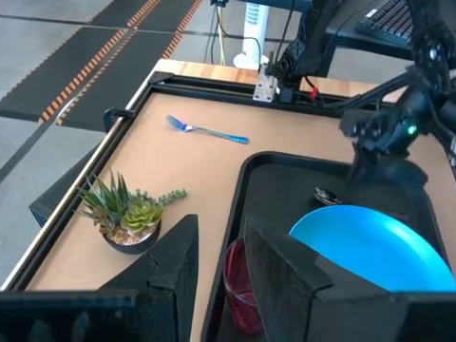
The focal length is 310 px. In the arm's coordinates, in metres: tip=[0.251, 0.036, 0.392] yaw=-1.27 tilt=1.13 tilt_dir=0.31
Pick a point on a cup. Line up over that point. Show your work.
Cup: pixel (241, 278)
Going straight down, the gripper lands: below the picture
Offset right in the picture ≈ 0.059 m
Offset up in the picture ≈ 0.171 m
Picture right, in the arm's axes = (cos(yaw), sin(yaw)) = (cos(-1.27), sin(-1.27)) = (0.296, -0.955)
Picture up, in the arm's axes = (-sin(yaw), cos(yaw)) = (0.955, 0.296)
Move = offset right × picture right + offset up × picture up = 0.059 × (0.296, -0.955) + 0.171 × (0.955, 0.296) = (0.181, -0.006) m
Target = tip + move = (0.251, 0.036) + (0.181, -0.006) = (0.432, 0.030) m
Distance to move = √(0.181² + (-0.006)²) = 0.181 m
Already lined up (within 0.02 m)? 0.181 ≥ 0.02, so no
